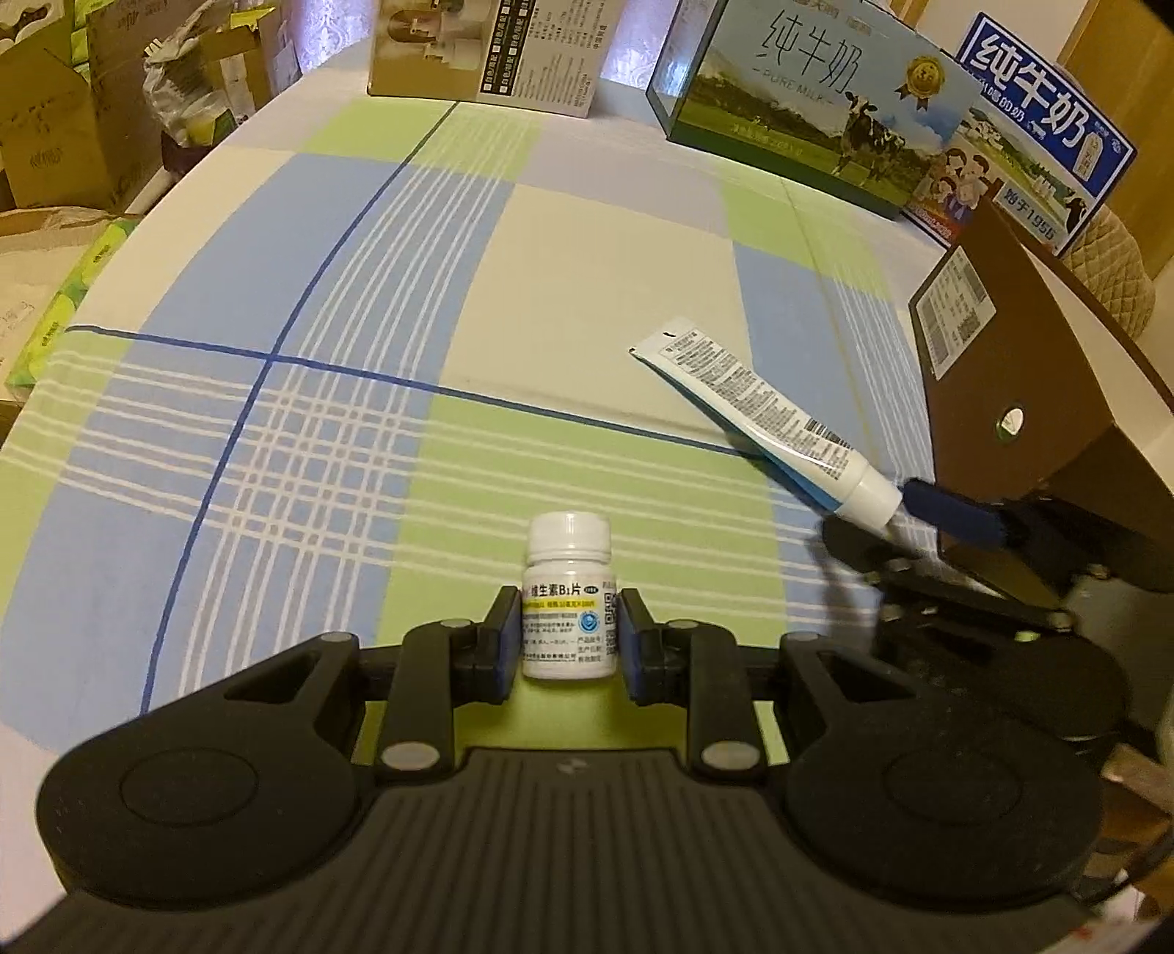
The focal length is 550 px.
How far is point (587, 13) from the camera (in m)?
0.301
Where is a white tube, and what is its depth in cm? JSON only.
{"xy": [829, 472], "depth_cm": 21.6}
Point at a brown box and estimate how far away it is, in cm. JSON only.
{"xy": [1037, 352], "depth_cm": 19.8}
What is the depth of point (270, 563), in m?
0.157
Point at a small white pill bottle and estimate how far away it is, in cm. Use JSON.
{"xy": [569, 584], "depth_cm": 14.4}
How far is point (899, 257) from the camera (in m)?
0.417
